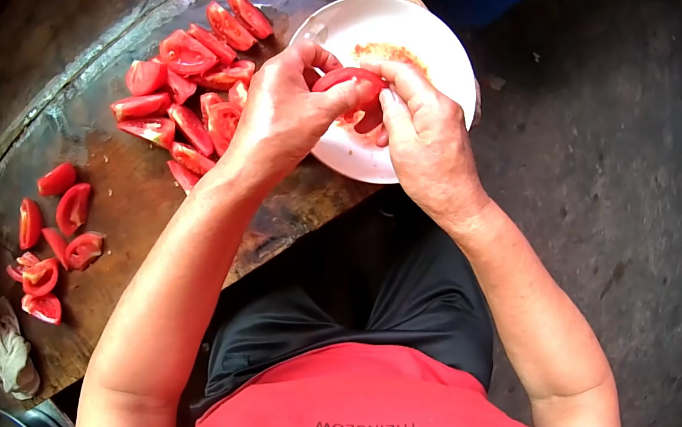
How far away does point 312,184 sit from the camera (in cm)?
36.4

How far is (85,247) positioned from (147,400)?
0.218 metres

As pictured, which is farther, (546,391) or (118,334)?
(546,391)

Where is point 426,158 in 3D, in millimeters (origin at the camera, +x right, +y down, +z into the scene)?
(55, -35, 235)

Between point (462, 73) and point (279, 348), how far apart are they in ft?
1.165

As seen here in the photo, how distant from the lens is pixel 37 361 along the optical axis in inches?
14.53

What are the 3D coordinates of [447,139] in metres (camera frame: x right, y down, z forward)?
(0.069, -0.048, 0.229)

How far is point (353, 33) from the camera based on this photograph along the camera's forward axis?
341 mm

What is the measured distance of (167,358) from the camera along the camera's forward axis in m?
0.233

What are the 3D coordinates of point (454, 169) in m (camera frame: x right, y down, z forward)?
(0.073, -0.029, 0.233)

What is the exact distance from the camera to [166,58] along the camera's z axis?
1.041ft

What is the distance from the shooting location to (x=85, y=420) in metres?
0.187

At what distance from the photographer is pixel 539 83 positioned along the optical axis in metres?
0.935

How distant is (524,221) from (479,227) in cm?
83.6

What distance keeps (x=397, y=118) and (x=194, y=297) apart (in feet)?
0.616

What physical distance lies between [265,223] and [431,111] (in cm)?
20.3

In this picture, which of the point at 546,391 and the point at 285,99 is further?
the point at 546,391

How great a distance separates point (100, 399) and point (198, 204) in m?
0.160

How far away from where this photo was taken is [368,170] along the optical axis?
0.344m

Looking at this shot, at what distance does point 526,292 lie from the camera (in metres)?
0.242
